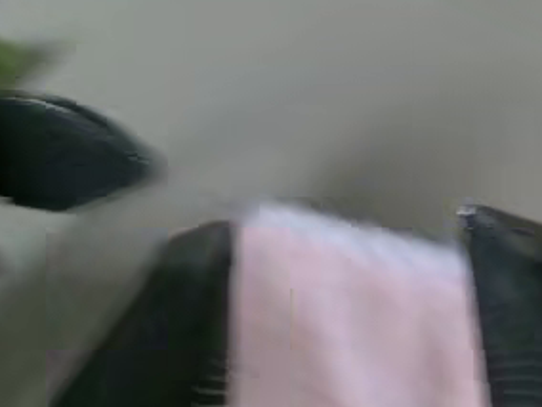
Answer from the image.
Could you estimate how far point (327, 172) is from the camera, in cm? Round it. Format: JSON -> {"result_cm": 26}
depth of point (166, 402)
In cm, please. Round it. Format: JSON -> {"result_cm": 6}
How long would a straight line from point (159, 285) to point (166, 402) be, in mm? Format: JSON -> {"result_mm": 16}
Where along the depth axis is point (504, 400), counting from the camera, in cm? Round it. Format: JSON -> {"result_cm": 8}
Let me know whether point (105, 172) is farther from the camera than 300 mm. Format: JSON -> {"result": false}
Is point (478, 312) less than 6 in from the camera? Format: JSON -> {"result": true}
